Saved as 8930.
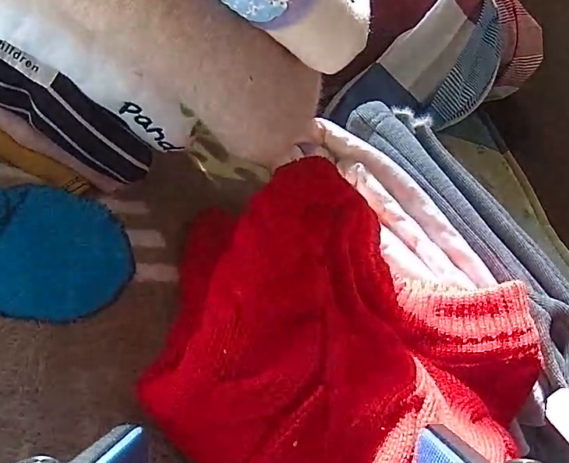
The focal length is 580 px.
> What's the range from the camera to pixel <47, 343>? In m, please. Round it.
0.18 m
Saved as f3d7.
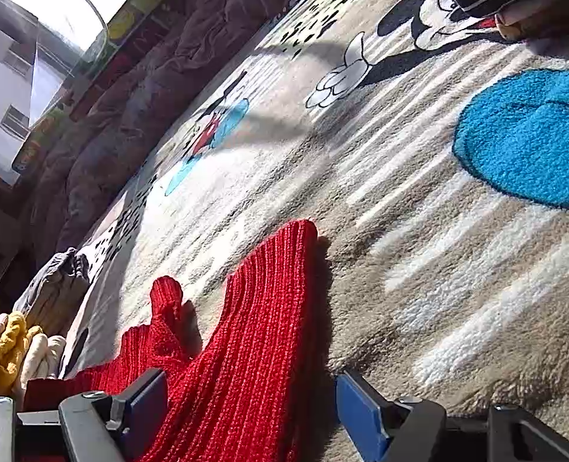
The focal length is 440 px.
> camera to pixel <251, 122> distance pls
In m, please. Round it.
0.50 m
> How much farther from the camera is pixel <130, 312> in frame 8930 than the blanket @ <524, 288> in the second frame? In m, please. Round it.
0.10 m
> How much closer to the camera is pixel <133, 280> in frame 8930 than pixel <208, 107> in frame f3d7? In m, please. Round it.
0.65 m
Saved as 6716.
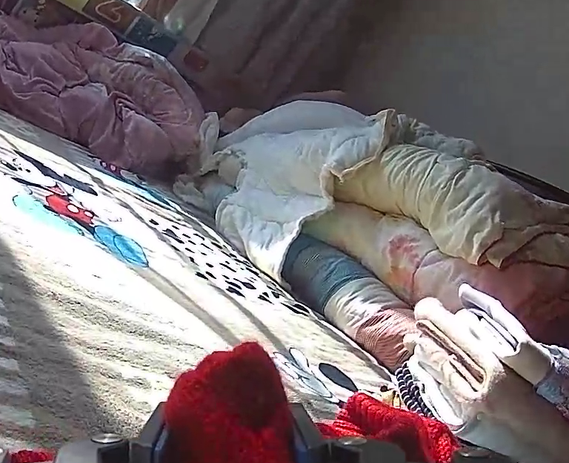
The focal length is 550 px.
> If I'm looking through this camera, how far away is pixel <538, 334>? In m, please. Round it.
0.84 m
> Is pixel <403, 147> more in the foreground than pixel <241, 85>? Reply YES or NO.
YES
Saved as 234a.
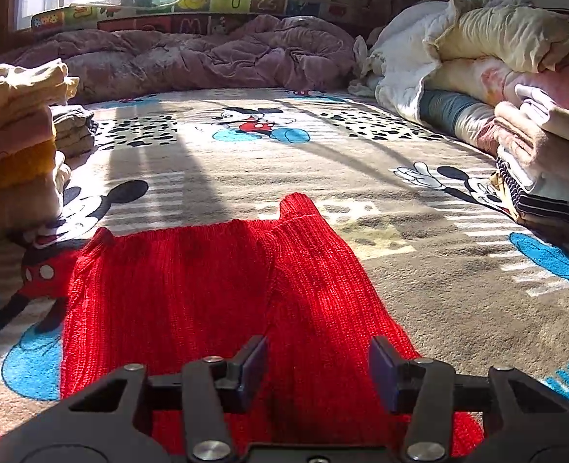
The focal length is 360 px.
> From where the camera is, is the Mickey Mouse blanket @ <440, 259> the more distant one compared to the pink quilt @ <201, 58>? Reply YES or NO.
NO
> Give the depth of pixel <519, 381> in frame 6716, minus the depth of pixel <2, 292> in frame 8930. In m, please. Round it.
0.33 m
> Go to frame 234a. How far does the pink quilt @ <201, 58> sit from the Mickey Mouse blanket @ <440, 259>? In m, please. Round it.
1.26 m
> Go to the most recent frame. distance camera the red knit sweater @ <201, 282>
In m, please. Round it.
0.26 m
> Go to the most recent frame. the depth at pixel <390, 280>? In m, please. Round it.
0.30 m
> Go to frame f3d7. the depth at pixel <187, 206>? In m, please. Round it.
0.46 m
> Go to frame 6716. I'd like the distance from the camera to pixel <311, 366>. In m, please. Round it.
0.65 m
